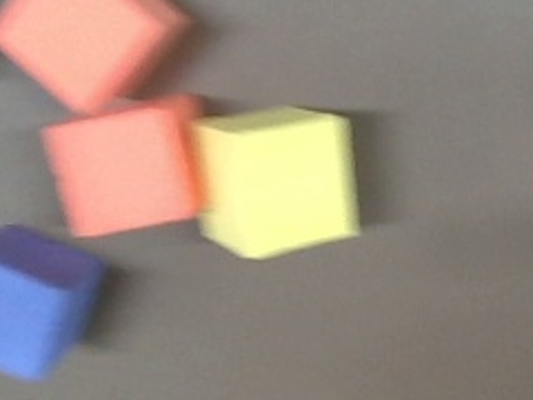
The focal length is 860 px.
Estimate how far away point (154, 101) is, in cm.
48.6
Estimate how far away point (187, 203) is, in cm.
44.8
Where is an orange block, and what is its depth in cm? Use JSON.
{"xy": [125, 165], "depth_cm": 44.3}
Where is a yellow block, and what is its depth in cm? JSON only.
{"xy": [278, 165], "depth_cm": 42.8}
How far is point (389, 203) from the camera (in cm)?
50.6
